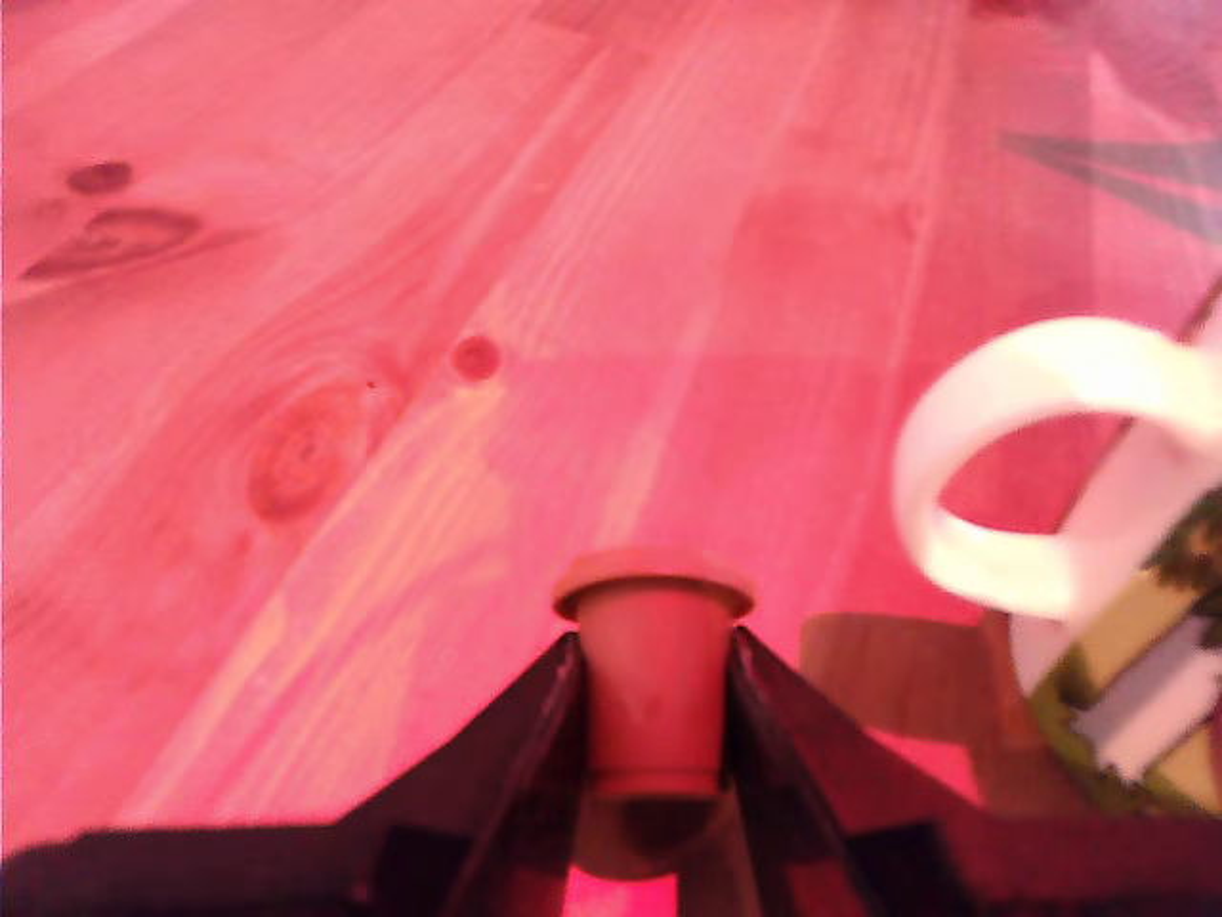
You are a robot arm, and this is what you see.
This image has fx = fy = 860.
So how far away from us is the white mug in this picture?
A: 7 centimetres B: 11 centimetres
B
